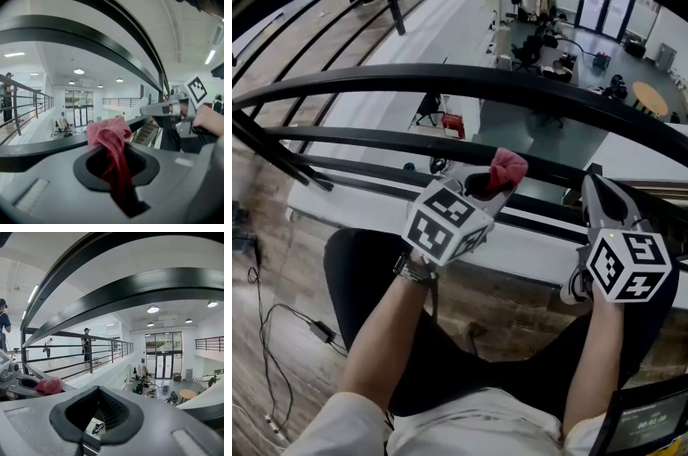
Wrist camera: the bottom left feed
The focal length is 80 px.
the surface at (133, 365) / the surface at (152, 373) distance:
194 cm
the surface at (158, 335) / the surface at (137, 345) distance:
205 cm
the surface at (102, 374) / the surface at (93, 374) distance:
18 cm
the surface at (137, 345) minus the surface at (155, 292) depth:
689 cm
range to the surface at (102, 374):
158 cm
